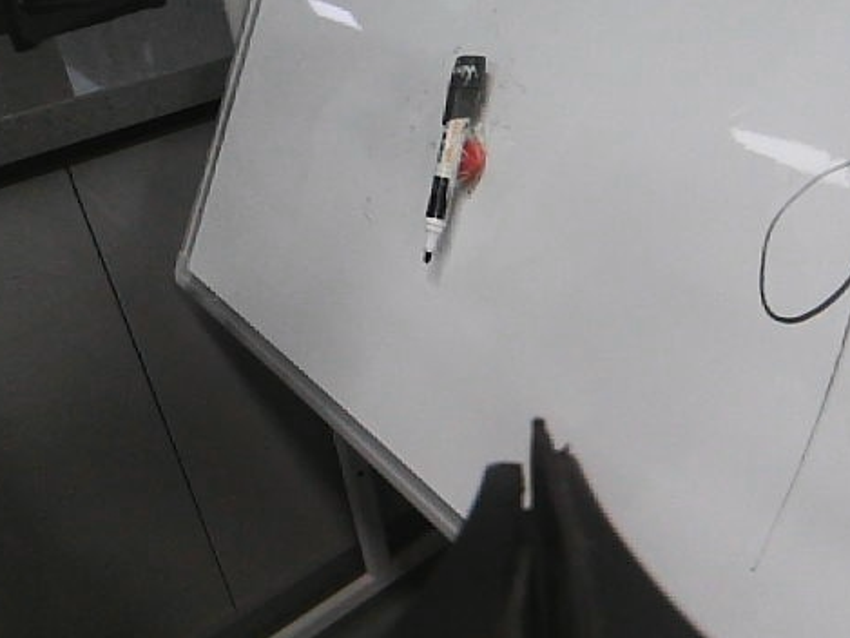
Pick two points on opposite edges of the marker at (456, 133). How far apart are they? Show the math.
Physical span ≈ 13.8 cm
Endpoints: (432, 256), (472, 56)
Span in pixels = √((472 - 432)² + (256 - 56)²) = 204 px
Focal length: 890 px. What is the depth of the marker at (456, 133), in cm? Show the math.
Depth = focal length × physical span / span in pixels = 890 × 13.8 / 204 = 60.2 cm
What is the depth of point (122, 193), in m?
0.913
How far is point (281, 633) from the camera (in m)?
1.285
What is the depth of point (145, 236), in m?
0.949
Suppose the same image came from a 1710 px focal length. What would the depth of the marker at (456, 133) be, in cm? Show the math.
Depth = focal length × physical span / span in pixels = 1710 × 13.8 / 204 = 115.7 cm
